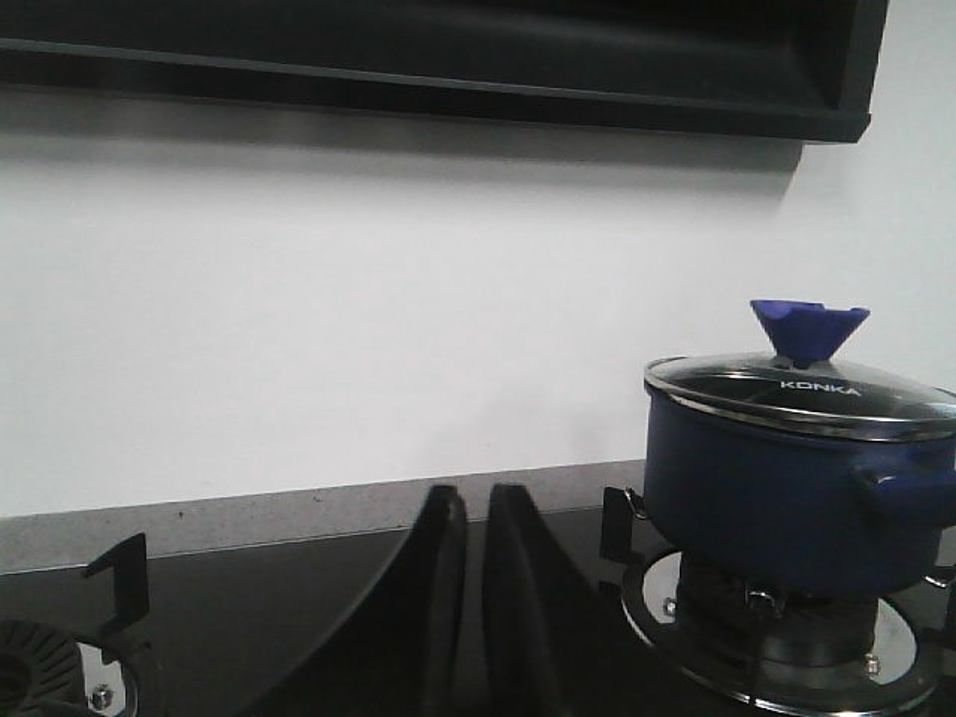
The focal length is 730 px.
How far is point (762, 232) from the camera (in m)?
0.709
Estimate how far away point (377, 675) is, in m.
0.066
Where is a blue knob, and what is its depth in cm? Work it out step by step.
Position in the image: (808, 332)
Edges: (805, 366), (809, 304)
Size in pixels = √((809 − 805)² + (366 − 304)²) = 62 px
Real size ≈ 3.6 cm
Depth = focal length × real size / size in pixels = 730 × 3.6 / 62 = 42.4 cm
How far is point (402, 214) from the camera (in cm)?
59.8
